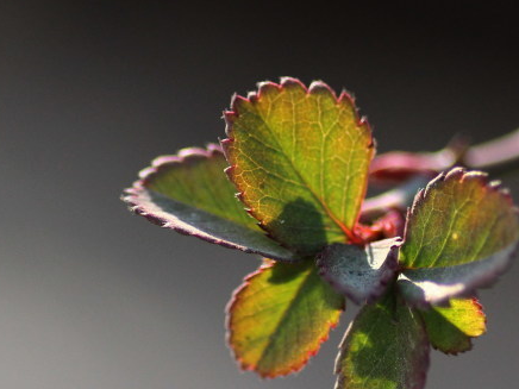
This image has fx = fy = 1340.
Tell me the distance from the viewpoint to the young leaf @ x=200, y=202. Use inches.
3.8
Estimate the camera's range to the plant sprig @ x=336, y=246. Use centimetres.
9.3
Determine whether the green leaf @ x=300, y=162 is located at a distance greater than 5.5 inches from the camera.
no
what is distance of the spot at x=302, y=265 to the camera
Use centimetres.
9.4
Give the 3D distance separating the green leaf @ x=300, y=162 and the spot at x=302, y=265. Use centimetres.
0.7
